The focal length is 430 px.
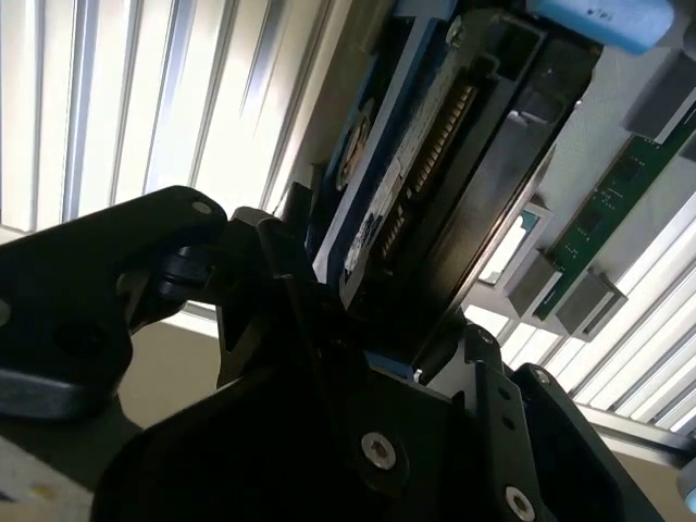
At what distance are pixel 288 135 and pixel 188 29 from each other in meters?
0.064

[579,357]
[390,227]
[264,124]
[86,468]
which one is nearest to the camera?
[86,468]

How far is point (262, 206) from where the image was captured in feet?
0.790

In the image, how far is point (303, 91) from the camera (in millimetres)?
210

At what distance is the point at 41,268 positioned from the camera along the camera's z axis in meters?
0.067

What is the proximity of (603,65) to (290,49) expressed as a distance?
0.146m

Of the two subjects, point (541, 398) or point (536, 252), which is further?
point (536, 252)

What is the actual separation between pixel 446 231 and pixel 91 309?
61mm

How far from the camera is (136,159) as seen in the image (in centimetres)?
22.6

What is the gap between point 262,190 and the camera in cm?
23.6

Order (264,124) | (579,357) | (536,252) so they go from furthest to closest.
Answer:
1. (579,357)
2. (536,252)
3. (264,124)

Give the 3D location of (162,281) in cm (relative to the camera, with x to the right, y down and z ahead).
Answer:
(-3.9, 0.3, 8.9)

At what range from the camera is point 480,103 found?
7.1 centimetres

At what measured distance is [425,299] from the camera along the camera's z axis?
0.085m

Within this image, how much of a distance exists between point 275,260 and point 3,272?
0.050 metres

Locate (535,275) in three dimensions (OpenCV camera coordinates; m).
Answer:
(0.107, 0.006, 0.245)

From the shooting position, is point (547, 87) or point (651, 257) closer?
point (547, 87)

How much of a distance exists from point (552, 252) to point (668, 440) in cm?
23.6

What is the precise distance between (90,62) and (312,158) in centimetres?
11.3

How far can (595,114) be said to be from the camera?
210 mm

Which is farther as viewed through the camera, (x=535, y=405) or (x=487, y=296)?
(x=487, y=296)

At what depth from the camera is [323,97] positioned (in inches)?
8.25

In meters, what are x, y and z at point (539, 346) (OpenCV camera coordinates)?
(0.133, 0.057, 0.296)
